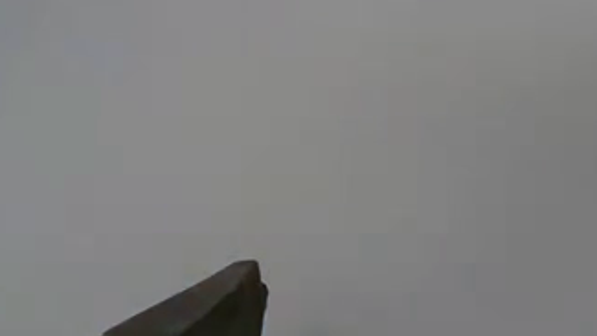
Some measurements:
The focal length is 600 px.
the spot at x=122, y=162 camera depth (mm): 155
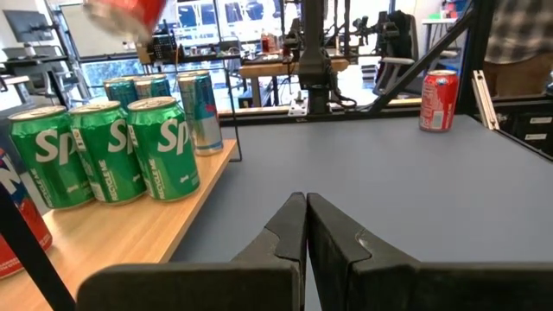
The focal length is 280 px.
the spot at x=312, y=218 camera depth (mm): 88
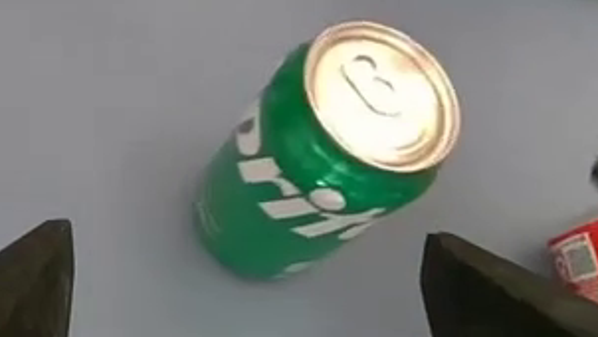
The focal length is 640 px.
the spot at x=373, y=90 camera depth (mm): 215
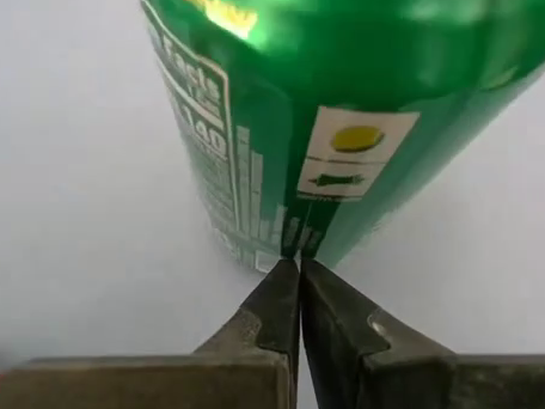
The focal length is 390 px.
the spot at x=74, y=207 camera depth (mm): 129
